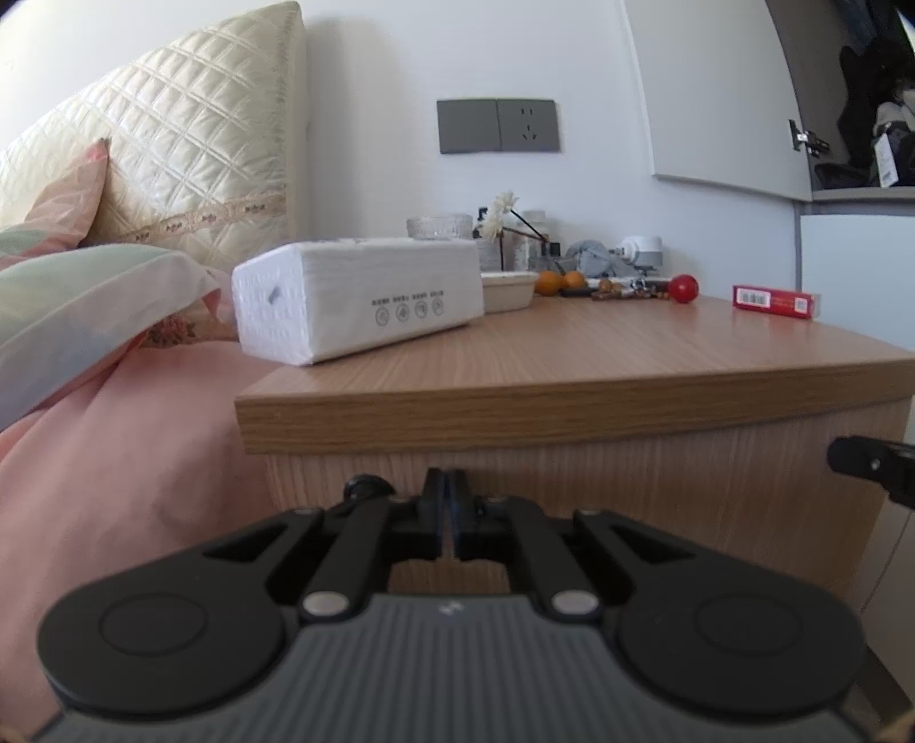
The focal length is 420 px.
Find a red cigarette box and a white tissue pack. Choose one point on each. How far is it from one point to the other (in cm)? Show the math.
Red cigarette box: pixel (802, 305), depth ~ 27.2 cm
White tissue pack: pixel (309, 303), depth ~ 18.3 cm
Offset in the image plane ~ 37.1 cm
Depth offset = 27.2 - 18.3 = 8.9 cm
Distance = sqrt(offset in the image plane**2 + depth offset**2) = sqrt(37.1**2 + 8.9**2) = 38.2 cm
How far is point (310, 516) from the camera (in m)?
0.091
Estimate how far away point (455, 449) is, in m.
0.159
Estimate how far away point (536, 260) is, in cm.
51.1
